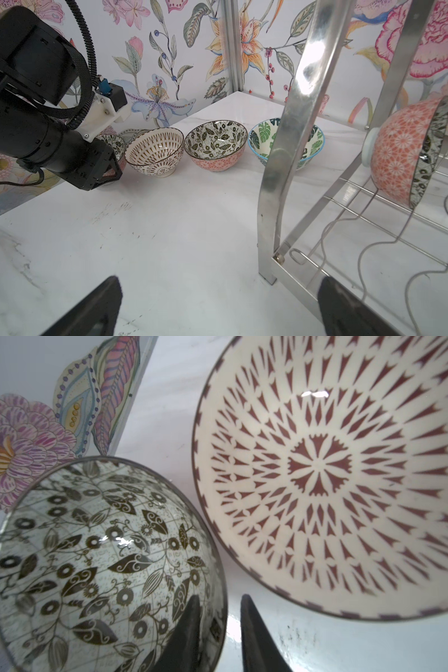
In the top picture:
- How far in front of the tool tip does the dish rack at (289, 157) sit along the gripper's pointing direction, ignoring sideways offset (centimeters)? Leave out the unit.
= 6.9
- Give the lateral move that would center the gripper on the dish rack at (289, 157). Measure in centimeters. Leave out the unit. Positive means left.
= -4.8
